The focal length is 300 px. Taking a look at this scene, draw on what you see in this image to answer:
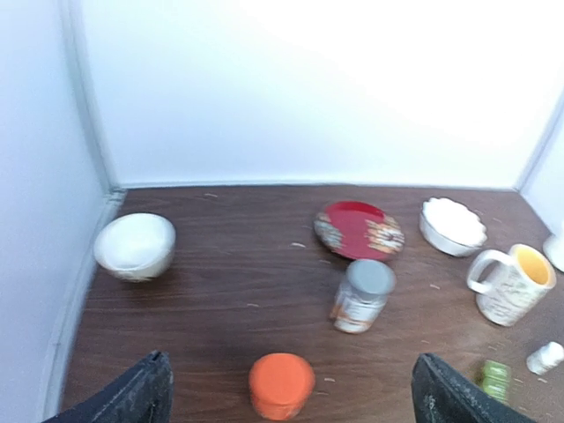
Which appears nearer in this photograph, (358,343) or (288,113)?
(358,343)

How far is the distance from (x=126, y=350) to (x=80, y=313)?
0.108m

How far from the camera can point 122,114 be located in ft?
1.650

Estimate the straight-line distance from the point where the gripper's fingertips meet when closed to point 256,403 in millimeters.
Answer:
234

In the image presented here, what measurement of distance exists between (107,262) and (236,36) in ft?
1.399

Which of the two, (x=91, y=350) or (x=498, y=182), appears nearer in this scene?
(x=91, y=350)

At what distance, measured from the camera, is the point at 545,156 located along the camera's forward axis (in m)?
0.675

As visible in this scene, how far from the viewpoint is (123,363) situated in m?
0.325

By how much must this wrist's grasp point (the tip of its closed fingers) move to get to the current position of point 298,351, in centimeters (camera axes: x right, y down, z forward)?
(1.0, 12.3, 28.0)

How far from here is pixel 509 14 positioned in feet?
1.399

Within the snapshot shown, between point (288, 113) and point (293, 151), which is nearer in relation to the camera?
point (288, 113)

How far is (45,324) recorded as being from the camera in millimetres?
331

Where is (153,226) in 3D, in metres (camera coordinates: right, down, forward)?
(-0.219, 0.009, 0.443)

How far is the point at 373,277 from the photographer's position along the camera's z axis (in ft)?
1.118

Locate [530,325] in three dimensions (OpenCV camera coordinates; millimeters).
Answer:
(448, 196, 405)

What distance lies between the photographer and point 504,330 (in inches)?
15.77

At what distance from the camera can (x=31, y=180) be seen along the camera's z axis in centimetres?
33.2

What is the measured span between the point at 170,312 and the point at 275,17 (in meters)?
0.509

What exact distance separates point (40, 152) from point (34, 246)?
14.8cm

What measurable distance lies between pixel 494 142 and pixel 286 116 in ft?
1.882

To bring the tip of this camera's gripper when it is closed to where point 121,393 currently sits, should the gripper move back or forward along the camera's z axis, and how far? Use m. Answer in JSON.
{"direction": "back", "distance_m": 0.031}

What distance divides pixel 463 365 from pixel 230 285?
0.383 m

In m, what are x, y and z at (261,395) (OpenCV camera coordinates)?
(-0.026, 0.156, 0.233)

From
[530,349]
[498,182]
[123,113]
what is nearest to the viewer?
[530,349]

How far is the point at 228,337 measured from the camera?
1.239ft

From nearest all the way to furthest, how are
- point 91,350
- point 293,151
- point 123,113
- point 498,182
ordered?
point 91,350
point 123,113
point 293,151
point 498,182

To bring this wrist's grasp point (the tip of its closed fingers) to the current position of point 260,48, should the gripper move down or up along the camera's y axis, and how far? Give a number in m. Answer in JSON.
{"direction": "up", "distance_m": 0.359}
